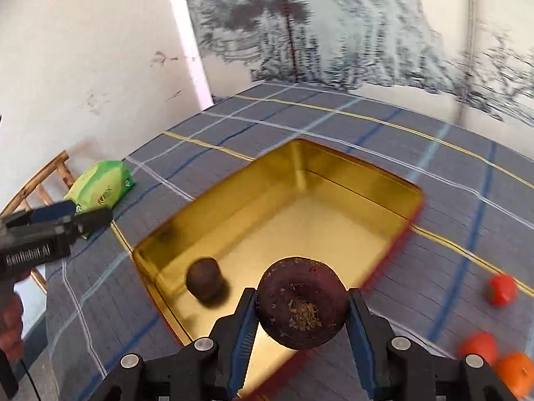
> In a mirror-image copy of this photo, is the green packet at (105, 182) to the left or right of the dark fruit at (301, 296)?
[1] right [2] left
[1] right
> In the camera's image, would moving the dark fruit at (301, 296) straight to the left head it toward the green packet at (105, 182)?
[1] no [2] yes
[2] yes
